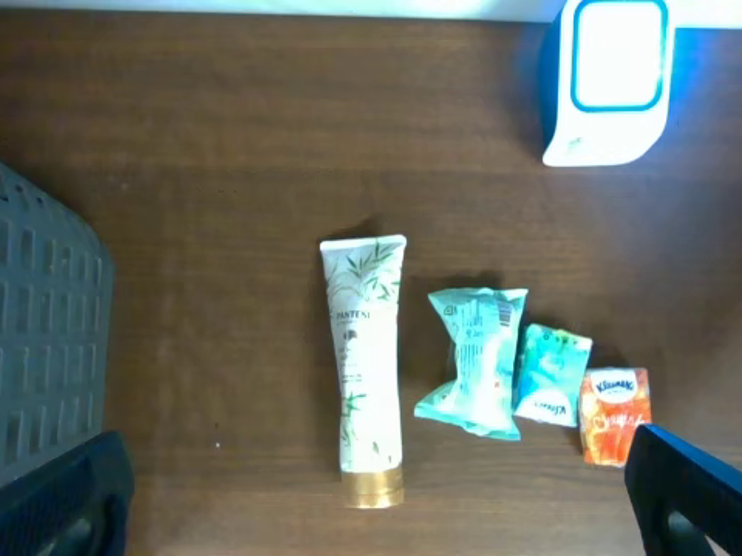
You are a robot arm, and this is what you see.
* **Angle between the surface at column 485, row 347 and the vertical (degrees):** 79
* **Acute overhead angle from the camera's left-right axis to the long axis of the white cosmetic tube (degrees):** 90
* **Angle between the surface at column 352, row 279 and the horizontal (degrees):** 29
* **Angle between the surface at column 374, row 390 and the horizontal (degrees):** 20
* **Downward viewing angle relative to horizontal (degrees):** 83
